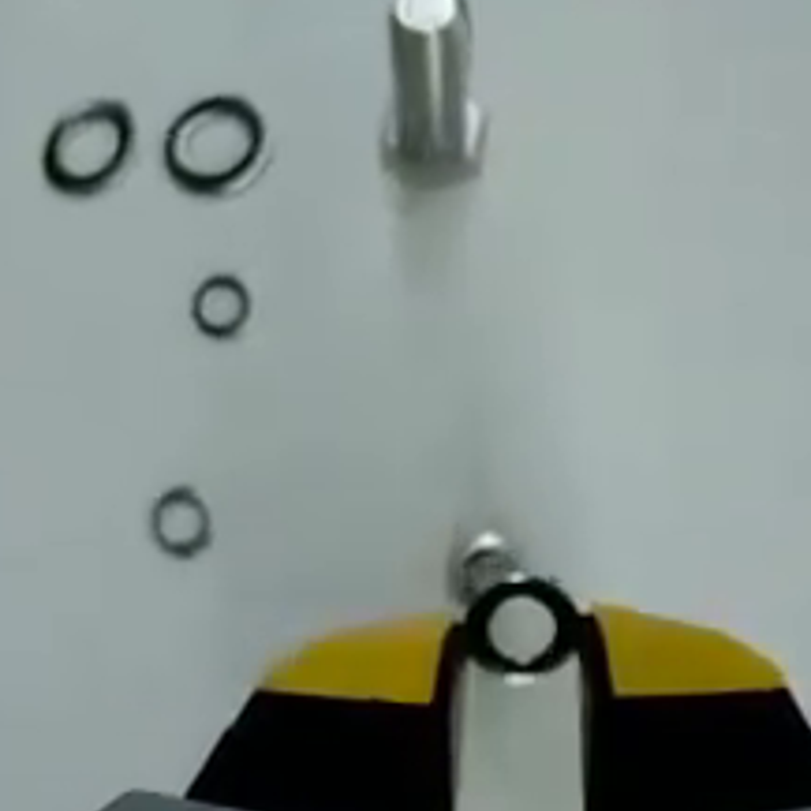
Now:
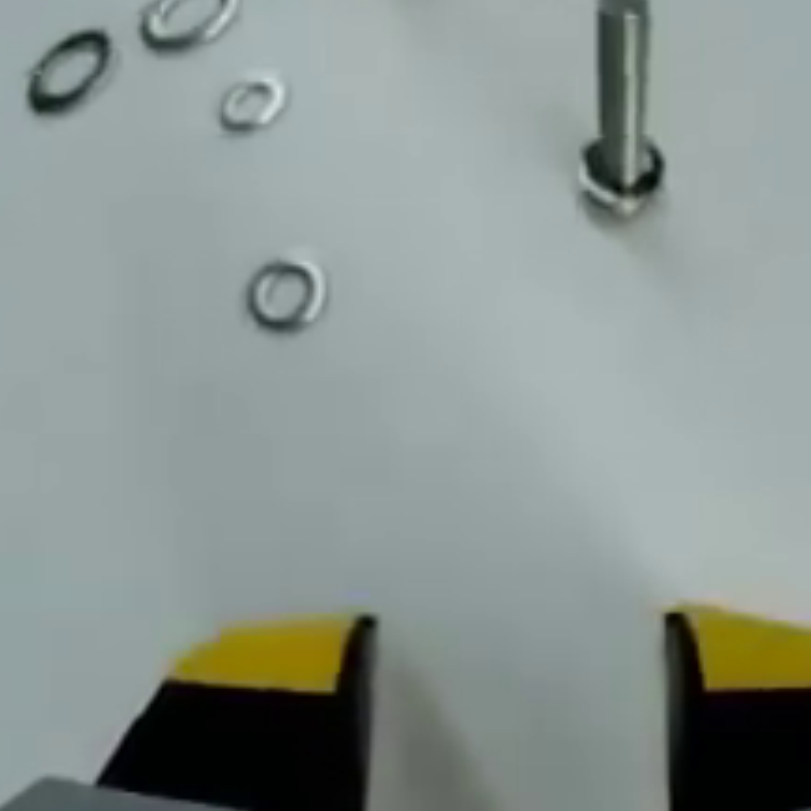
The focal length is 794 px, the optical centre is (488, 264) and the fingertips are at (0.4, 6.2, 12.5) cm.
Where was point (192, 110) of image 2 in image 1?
[175, 273]
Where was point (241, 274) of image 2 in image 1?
[152, 486]
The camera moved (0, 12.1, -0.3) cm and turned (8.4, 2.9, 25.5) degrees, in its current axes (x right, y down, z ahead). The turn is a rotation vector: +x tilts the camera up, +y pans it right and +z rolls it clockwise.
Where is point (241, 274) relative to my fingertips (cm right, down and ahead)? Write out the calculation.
Same point in image 1: (152, 486)
Lens distortion: too large to triangulate
Estimated depth ≈ 18.5 cm
Right of the camera ≈ -6.0 cm
Down from the camera ≈ 0.3 cm
From the fingertips = (right, down, depth) - fingertips = (-6.0, 0.3, 18.5) - (0.4, 6.2, 12.5) = (-6.4, -5.9, 6.0) cm
Between the fingers? no
